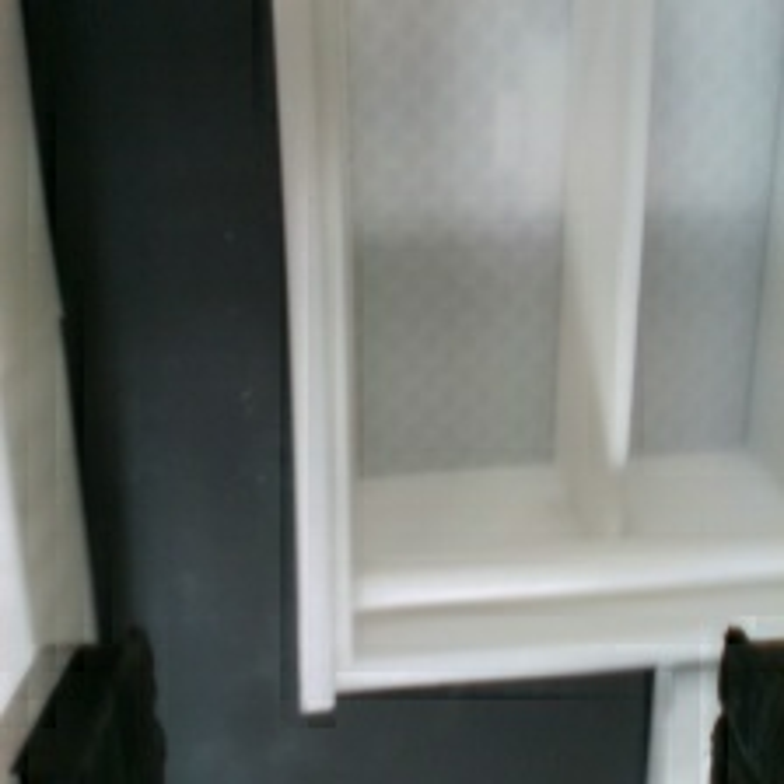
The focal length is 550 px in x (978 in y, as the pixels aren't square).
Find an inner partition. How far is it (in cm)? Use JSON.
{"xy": [596, 246], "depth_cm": 16.5}
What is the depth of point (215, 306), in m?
0.16
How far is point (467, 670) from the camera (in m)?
0.12
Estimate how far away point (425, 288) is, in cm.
16.4
